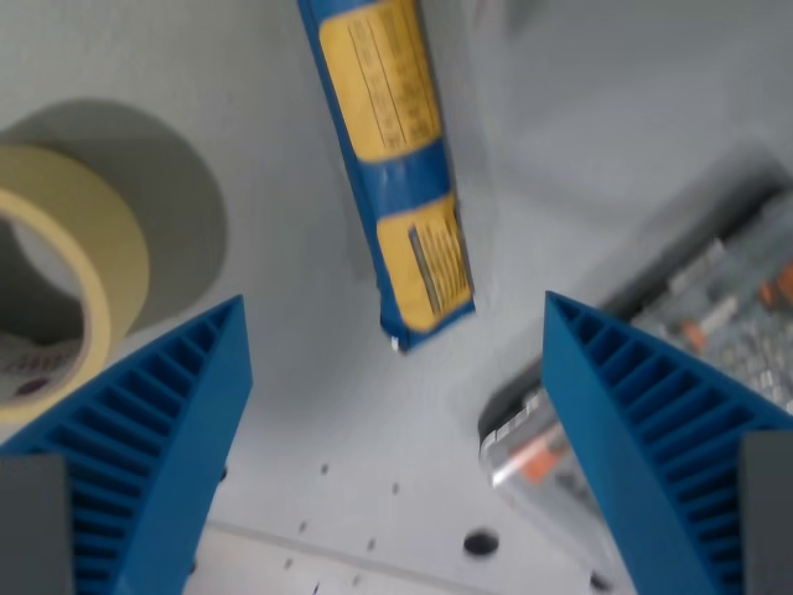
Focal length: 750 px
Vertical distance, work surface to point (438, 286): 3 centimetres
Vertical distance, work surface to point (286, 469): 0 centimetres
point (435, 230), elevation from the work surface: 3 centimetres
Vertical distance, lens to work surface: 30 centimetres
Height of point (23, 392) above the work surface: 4 centimetres
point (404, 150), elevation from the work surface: 3 centimetres
